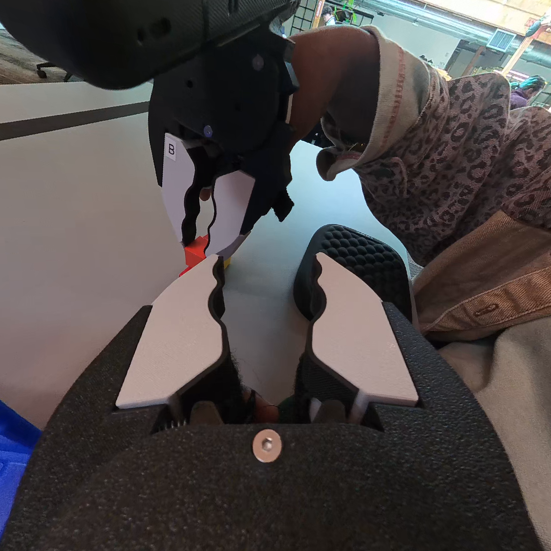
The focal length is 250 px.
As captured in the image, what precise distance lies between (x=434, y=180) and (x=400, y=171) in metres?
0.043

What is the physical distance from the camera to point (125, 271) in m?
0.223

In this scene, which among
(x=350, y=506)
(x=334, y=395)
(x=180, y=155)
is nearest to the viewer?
(x=350, y=506)

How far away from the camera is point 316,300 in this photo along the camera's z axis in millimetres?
104

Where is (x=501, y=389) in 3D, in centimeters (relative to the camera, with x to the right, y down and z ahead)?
(17.8, 9.0, 20.3)

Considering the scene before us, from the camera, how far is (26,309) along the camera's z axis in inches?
6.95

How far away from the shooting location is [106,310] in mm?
193

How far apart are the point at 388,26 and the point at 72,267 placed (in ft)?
22.436

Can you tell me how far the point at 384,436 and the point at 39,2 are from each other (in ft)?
0.380

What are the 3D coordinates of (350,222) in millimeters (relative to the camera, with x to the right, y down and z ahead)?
(123, -86, 410)

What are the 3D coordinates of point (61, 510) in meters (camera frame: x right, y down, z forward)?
(-0.039, 0.043, 0.044)

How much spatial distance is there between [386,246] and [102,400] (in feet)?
1.139

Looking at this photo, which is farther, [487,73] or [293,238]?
[293,238]

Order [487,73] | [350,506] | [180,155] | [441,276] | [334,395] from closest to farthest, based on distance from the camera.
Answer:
[350,506], [334,395], [180,155], [487,73], [441,276]

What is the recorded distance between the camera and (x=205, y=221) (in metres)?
0.308

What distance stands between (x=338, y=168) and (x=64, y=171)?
332mm

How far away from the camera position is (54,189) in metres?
0.274

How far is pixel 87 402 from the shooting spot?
0.061 metres

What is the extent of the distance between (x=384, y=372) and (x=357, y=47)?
201mm

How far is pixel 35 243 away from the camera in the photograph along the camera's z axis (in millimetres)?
217

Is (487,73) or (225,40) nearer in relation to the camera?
(225,40)

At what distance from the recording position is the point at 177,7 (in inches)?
2.58

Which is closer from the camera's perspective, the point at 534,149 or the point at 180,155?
the point at 180,155
